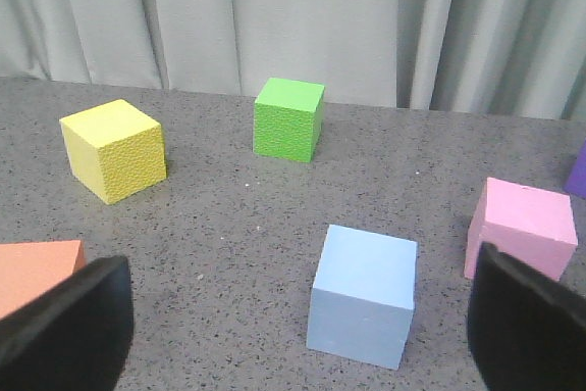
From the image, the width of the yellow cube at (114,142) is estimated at 9.0 cm.
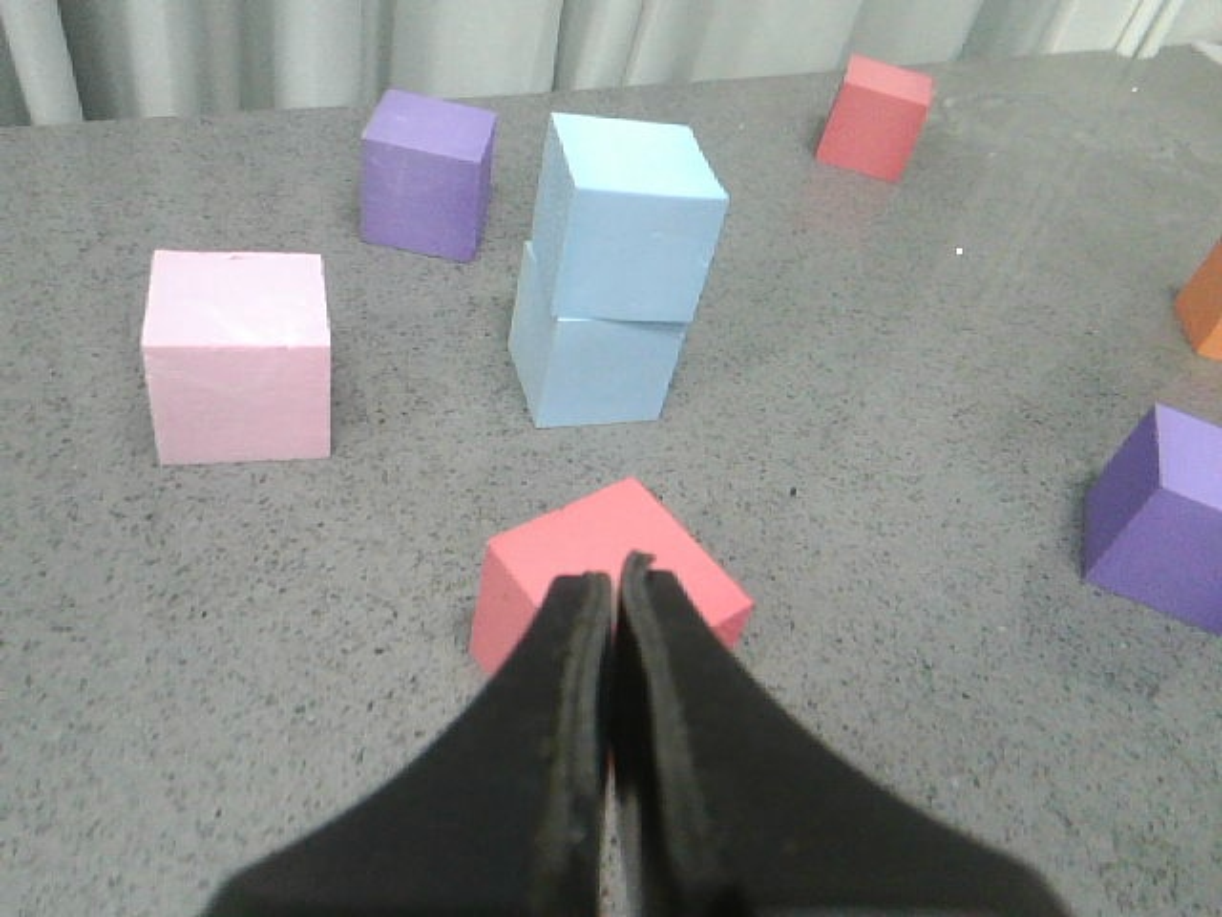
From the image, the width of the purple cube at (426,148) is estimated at 6.3 cm.
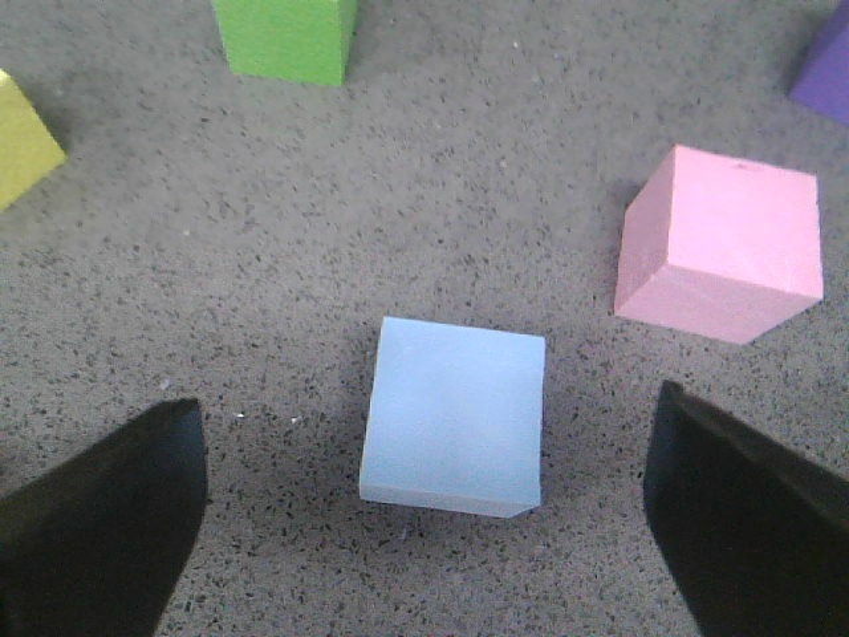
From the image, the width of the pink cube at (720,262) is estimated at 8.4 cm.
